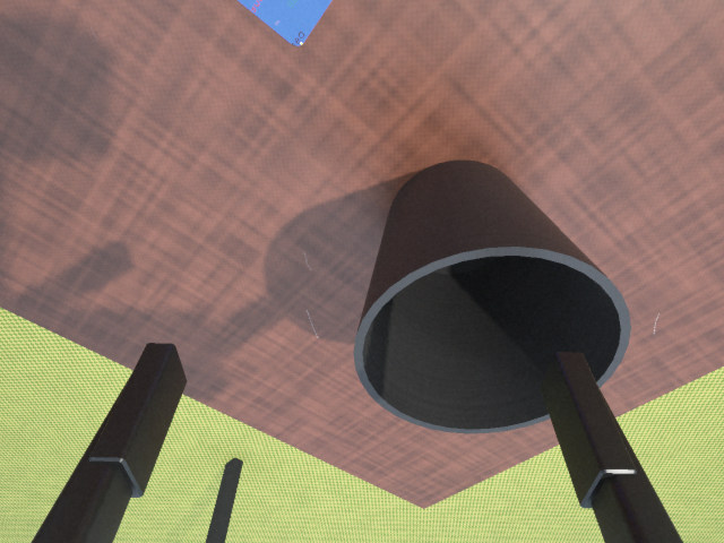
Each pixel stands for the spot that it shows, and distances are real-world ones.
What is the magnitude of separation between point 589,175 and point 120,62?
19.6cm

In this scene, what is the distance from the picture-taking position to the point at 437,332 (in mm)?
213

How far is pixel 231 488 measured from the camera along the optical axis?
1.567m

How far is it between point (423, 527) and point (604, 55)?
210.3cm

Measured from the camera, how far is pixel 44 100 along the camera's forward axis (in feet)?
0.629

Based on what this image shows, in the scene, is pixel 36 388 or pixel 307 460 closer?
pixel 36 388

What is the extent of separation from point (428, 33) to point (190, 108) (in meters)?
0.097

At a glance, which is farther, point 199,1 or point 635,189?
point 635,189

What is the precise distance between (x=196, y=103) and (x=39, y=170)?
0.268 feet

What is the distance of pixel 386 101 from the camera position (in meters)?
0.189

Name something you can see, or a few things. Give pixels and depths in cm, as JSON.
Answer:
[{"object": "cup", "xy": [481, 310], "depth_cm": 21.9}]

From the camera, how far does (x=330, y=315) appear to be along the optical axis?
0.262 m

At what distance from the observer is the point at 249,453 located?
5.343 feet

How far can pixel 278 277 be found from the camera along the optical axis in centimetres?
24.6

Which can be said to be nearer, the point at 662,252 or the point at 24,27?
the point at 24,27

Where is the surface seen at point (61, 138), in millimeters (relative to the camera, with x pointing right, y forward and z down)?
(-126, 202, -56)

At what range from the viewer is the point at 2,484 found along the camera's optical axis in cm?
179.5

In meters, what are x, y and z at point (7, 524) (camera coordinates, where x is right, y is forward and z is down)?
(-1.482, 2.001, 1.056)
